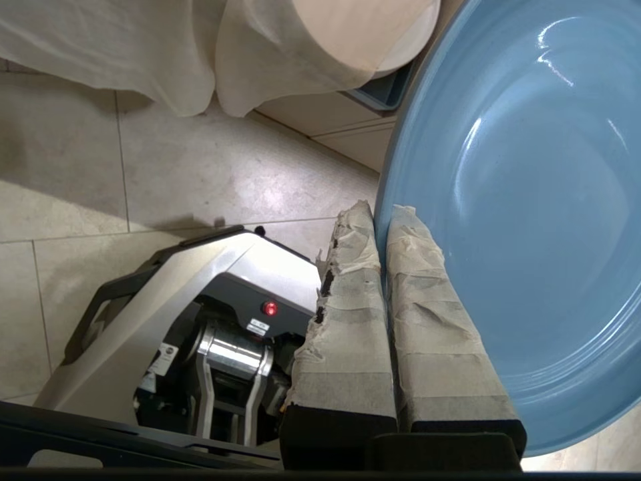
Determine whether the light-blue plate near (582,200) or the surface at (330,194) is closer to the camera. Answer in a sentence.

Looking at the light-blue plate near (582,200) and the surface at (330,194), the camera sits closer to the light-blue plate near (582,200).

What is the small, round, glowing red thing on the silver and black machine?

It is a red light.

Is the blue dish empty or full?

The blue dish is empty.

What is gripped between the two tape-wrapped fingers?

the rim of the blue dish

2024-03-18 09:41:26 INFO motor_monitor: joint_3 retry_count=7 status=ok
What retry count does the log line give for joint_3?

7 retries

